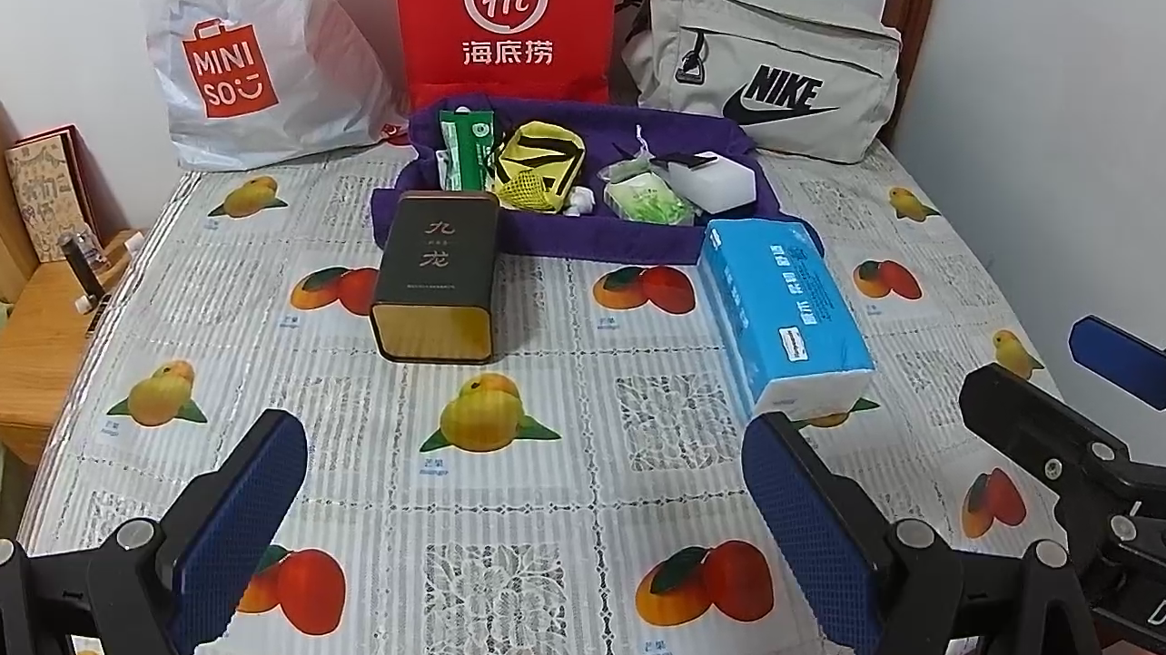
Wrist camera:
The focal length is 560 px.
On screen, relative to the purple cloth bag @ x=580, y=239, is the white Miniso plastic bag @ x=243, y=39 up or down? up
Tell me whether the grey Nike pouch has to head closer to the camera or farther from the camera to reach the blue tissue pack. closer
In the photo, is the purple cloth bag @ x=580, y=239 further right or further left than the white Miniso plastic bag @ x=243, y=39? right
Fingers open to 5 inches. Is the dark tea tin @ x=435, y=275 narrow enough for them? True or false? True.
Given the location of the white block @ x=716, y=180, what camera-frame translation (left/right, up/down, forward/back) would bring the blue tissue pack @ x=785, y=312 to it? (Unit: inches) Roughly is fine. 0 to the left, then 4 up, then 5 forward
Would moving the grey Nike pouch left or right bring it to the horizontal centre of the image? left
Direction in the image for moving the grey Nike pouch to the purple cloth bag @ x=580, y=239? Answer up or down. down
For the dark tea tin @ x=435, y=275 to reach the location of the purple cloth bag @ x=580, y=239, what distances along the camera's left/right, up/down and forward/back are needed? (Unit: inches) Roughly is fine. 4 to the right, then 1 up, then 4 forward
